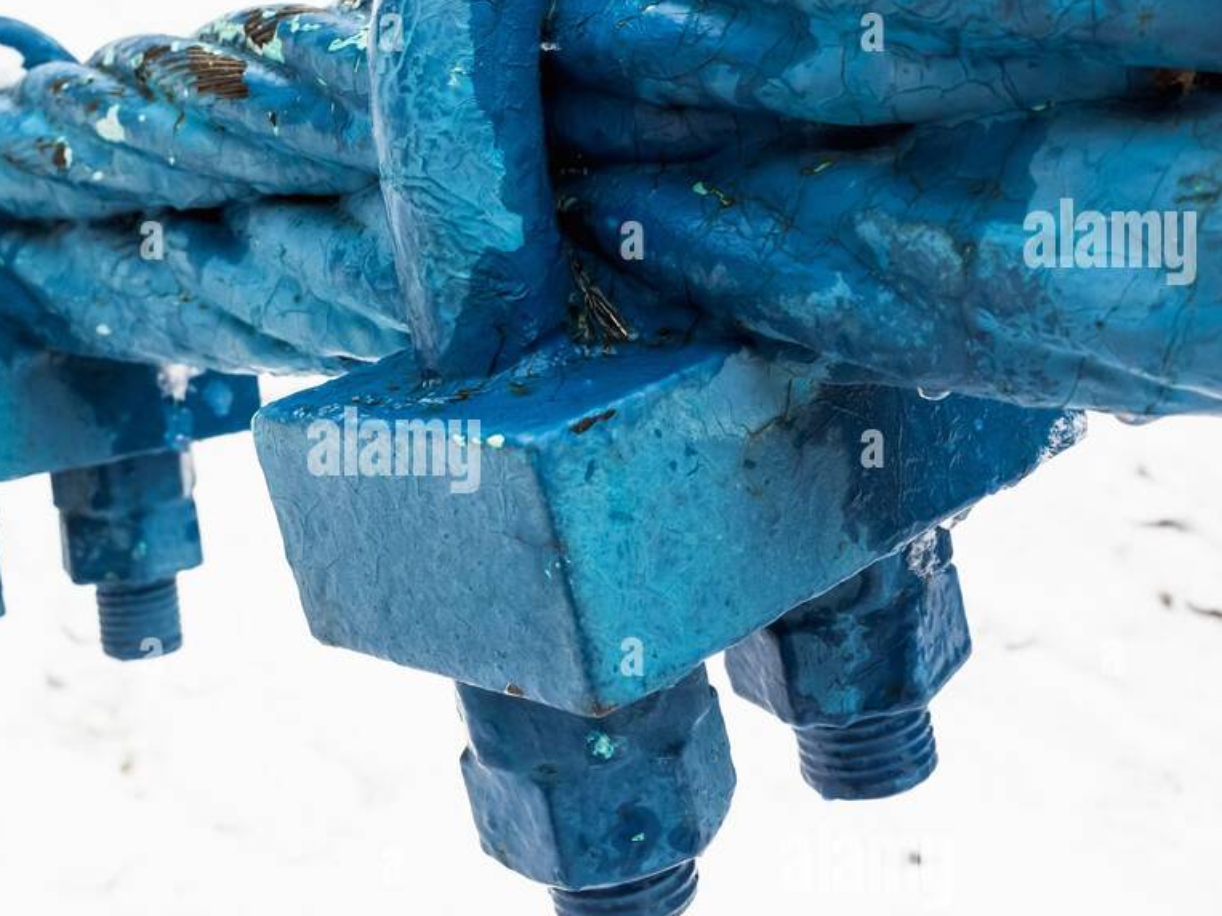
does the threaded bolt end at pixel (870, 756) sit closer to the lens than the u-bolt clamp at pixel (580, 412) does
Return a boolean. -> false
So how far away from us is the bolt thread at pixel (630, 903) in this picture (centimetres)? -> The camera is separated from the bolt thread at pixel (630, 903) by 37.2 centimeters.
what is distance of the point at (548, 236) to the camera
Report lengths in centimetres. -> Along the camera's viewing axis, the point at (548, 236) is 33.1 centimeters out.
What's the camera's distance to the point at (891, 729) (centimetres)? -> The estimated depth of the point at (891, 729) from the camera is 41.9 centimeters.
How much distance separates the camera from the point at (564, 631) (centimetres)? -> The point at (564, 631) sits 31.7 centimeters from the camera.
